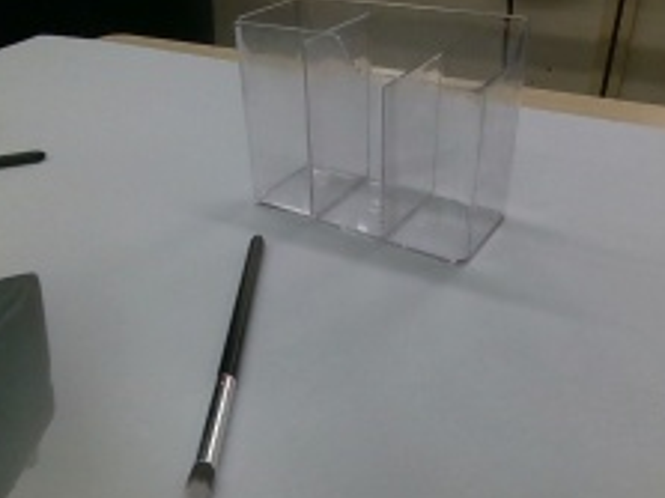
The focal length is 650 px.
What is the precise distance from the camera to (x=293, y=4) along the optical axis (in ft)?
1.121

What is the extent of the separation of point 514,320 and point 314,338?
8.3cm

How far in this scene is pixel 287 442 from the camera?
0.719 feet

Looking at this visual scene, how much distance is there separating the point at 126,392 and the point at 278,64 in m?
0.164

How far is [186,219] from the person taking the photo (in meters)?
0.350

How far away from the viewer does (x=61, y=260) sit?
1.040 ft

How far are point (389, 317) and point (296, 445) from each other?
7.6 cm

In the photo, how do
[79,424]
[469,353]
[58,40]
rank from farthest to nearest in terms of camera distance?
1. [58,40]
2. [469,353]
3. [79,424]

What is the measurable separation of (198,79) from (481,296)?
36.3cm

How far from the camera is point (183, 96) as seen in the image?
51.5 cm

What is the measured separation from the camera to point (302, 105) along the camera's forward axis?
12.15 inches

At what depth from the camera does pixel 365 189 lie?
312 millimetres

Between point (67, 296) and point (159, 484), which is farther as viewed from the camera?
point (67, 296)

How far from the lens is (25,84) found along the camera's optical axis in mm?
552

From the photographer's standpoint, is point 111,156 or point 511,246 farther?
point 111,156

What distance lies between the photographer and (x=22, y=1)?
3.367ft

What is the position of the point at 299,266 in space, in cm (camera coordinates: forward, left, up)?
(30.9, 1.6, -0.9)

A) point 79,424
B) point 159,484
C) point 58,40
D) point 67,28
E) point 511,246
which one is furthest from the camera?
point 67,28

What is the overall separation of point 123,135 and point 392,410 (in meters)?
0.311

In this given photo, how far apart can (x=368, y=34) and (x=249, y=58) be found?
0.063 meters

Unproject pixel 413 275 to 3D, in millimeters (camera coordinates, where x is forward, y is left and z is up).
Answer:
(301, -37, -12)

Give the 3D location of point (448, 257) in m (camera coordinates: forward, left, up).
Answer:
(0.305, -0.054, -0.004)

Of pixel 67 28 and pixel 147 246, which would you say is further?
pixel 67 28
